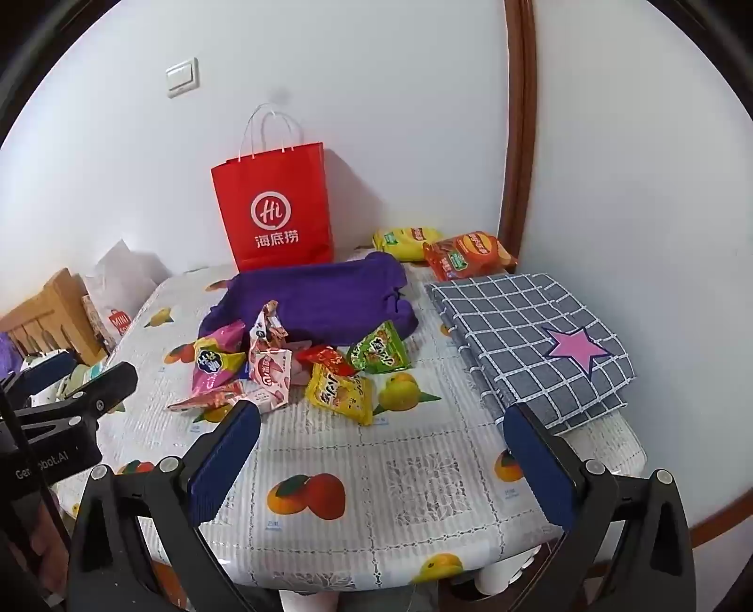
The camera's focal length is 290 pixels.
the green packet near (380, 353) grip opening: 7cm
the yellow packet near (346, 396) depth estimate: 32cm
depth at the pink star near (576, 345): 37cm
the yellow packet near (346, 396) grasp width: 4cm
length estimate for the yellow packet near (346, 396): 8cm
